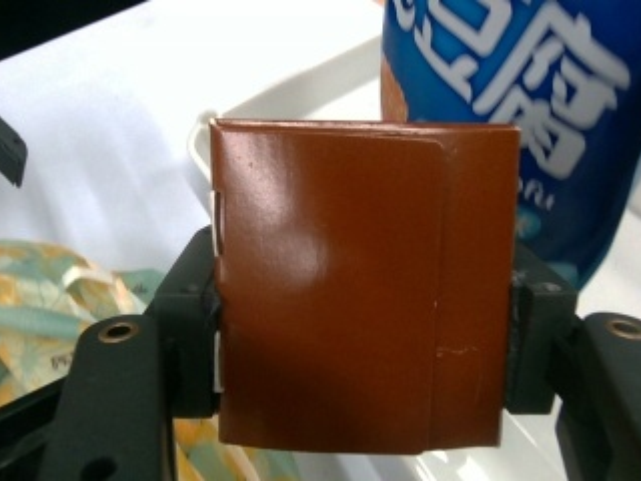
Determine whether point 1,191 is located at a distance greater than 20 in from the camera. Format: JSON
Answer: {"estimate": false}
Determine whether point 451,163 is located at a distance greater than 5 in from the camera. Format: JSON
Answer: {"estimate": false}
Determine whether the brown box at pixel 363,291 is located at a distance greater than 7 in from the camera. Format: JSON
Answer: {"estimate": false}
